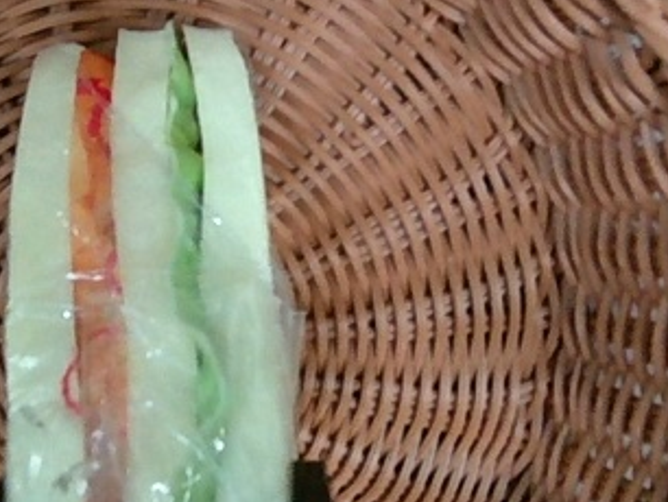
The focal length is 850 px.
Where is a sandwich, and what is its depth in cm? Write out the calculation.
Position in the image: (147, 326)
Edges: (4, 351), (292, 359)
Apparent size = sqrt((292 - 4)^2 + (359 - 351)^2) = 288 px
Physical size: about 4.8 cm
Depth = focal length * physical size / apparent size = 850 * 4.8 / 288 = 14.2 cm
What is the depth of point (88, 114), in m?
0.158
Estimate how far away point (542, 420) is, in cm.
21.9
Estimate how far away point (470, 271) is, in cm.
21.6
